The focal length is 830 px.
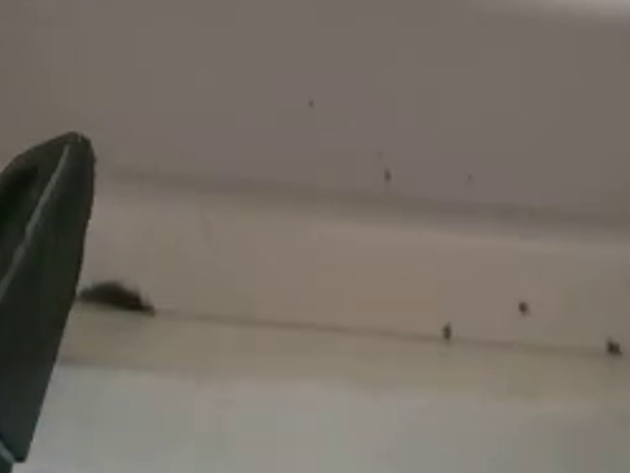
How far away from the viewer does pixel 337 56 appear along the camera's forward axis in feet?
0.974

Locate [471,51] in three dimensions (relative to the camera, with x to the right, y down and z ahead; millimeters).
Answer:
(57, -67, 296)

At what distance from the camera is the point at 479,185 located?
0.300m

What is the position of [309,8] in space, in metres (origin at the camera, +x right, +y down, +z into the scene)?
(-0.001, -0.082, 0.295)

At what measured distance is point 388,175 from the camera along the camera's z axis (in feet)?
0.985

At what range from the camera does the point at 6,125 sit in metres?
0.300

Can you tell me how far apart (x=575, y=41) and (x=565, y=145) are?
0.125 feet

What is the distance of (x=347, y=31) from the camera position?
0.970 ft

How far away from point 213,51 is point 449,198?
0.100m

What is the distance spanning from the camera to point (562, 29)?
0.294m

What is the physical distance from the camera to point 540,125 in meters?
0.298

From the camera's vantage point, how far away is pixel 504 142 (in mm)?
298

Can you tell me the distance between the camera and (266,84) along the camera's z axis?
29.8 cm

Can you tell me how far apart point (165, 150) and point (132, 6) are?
5.3cm

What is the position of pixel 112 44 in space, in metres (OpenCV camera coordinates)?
(-0.072, -0.069, 0.297)
